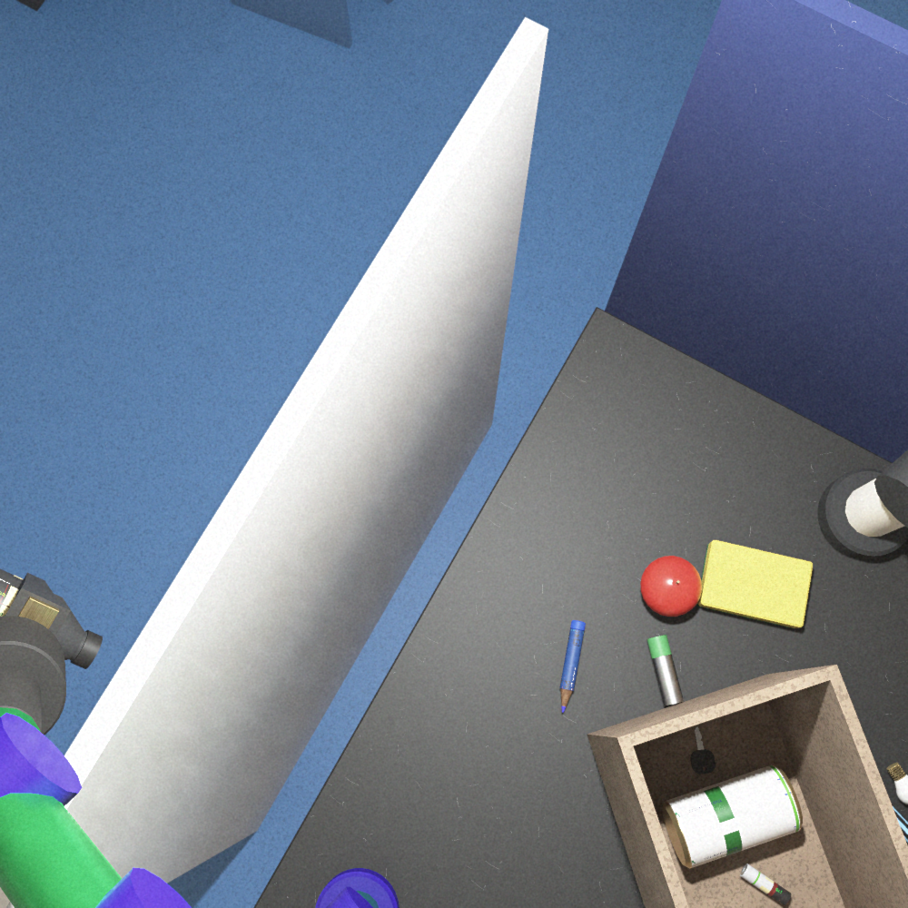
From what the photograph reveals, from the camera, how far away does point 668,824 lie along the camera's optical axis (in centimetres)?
112.3

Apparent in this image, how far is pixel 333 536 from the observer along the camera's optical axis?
1.136 metres

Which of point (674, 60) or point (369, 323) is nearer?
point (369, 323)

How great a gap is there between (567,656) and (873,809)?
1.097 ft

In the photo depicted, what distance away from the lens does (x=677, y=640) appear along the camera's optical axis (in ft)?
3.923

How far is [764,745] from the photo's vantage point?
116.9 cm

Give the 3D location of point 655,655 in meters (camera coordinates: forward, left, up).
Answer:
(1.175, -0.208, -0.208)

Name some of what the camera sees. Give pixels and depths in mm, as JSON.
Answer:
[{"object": "can", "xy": [732, 815], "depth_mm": 1090}, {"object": "battery", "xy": [765, 884], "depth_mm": 1124}]

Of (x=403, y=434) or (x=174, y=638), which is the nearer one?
(x=174, y=638)

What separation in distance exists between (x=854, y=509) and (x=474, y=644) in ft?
1.367

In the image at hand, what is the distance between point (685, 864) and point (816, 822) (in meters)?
0.147

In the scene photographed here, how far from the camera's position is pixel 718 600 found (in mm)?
1180

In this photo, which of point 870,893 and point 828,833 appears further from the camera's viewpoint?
point 828,833

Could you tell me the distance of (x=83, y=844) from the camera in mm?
592

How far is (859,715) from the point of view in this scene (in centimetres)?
117.9

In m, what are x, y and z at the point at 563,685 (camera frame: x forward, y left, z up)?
(1.171, -0.113, -0.239)

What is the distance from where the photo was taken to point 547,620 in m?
1.200

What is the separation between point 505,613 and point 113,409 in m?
1.107
